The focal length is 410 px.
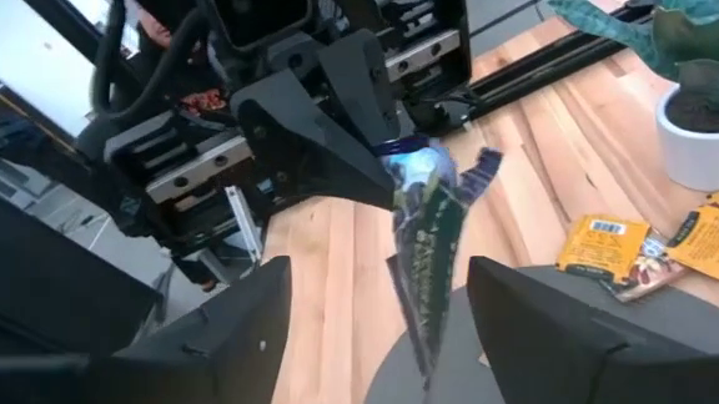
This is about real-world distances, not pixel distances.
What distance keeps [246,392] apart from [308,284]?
21.87 inches

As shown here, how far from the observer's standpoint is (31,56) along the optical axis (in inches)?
158.15

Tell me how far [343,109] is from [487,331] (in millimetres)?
104

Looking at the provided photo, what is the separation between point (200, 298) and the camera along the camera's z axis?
2.28 m

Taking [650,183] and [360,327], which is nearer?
[650,183]

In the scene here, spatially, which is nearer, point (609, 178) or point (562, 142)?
point (609, 178)

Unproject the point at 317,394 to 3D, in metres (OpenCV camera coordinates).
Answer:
(-0.050, 0.231, 0.480)

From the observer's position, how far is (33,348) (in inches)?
72.05

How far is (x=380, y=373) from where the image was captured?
0.45m

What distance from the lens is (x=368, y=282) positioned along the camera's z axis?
0.55 m

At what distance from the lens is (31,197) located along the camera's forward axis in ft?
14.75

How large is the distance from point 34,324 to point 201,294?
77.8 centimetres

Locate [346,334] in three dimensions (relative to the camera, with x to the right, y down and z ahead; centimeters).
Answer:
(-1.7, 17.0, 51.5)

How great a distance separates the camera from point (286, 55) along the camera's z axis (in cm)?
18.3

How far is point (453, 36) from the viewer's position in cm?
21.6

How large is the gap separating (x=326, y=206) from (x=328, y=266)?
141mm

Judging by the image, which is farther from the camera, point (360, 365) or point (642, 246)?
point (360, 365)

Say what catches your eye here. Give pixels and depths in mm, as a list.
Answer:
- plant pot [699,146]: 364 mm
